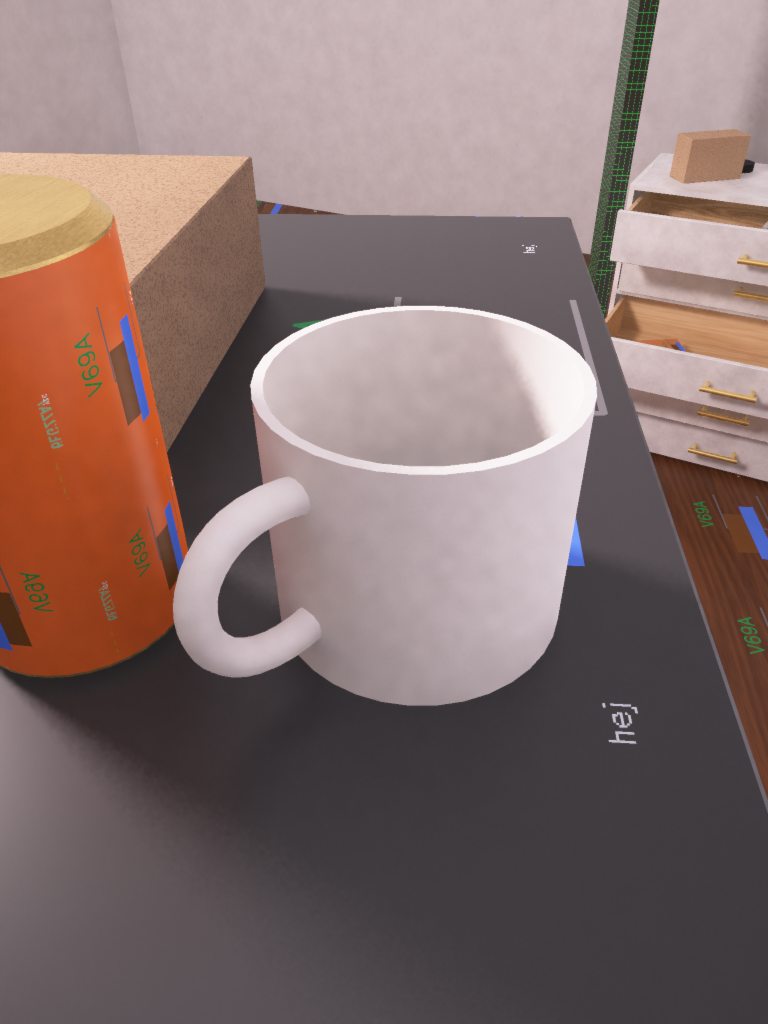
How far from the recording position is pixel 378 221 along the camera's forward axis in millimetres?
538

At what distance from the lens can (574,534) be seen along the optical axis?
0.272m

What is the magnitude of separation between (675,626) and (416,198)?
10.190 feet

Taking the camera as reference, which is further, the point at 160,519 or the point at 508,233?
the point at 508,233

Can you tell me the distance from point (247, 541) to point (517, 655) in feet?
0.279

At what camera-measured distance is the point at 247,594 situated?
251 mm

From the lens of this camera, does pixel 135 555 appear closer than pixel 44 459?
No

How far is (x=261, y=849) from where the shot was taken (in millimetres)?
184

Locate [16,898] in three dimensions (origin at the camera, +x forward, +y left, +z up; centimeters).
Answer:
(17.5, 8.2, -8.7)

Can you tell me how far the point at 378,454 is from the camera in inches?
10.39

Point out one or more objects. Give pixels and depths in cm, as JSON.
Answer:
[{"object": "mug", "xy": [398, 538], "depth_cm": 17.9}]

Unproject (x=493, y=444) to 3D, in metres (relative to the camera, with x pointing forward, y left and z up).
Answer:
(0.254, -0.035, 0.022)

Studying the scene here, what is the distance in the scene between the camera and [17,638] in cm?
21.1

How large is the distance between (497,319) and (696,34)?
268.8cm

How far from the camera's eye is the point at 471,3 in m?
2.598

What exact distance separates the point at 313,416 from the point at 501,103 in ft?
9.459

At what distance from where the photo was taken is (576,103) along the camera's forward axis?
261.3cm

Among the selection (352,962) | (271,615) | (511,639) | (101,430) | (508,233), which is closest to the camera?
(352,962)
